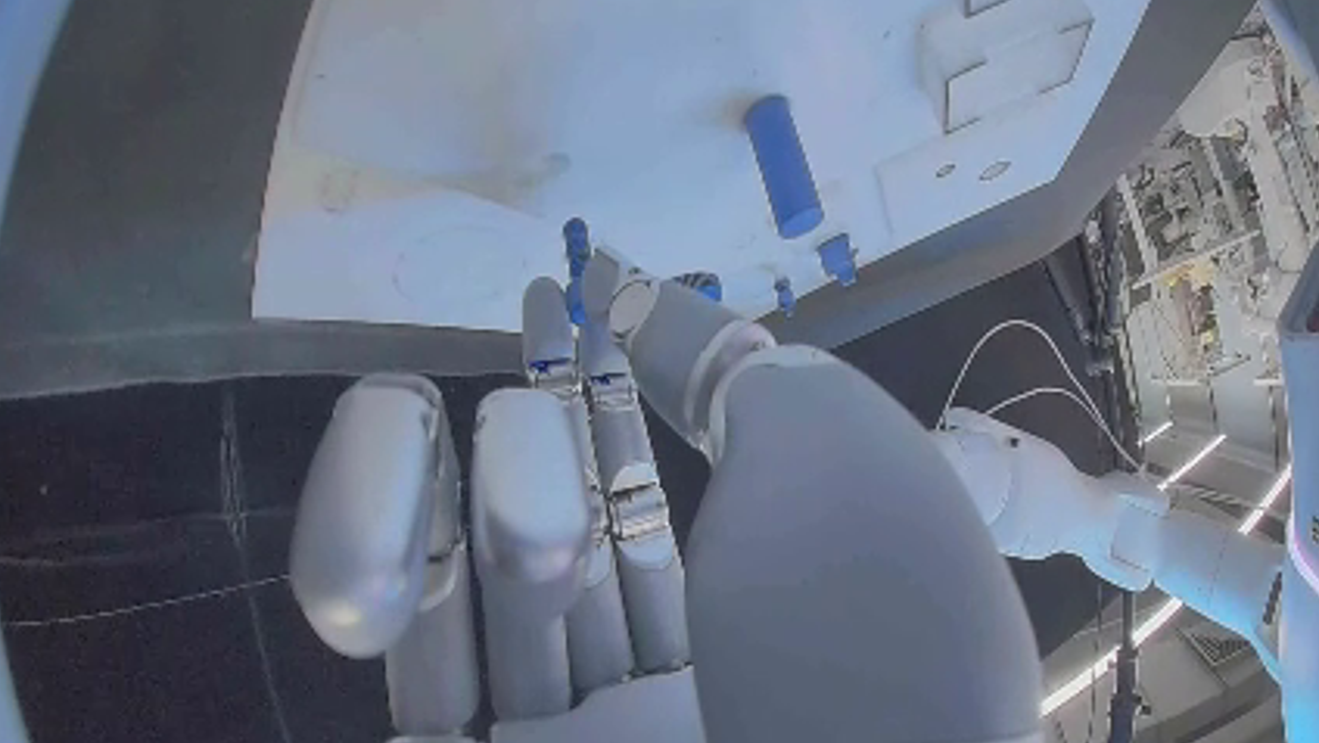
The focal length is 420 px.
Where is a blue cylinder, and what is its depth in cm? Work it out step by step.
Location: (776, 144)
Endpoints: (763, 101), (804, 234)
Size in the image = √((804 − 763)² + (234 − 101)²) = 139 px
Physical size ≈ 4.1 cm
Depth = focal length × physical size / size in the image = 420 × 4.1 / 139 = 12.4 cm
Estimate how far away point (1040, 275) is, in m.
0.639
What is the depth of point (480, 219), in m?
0.151
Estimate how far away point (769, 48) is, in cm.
11.7
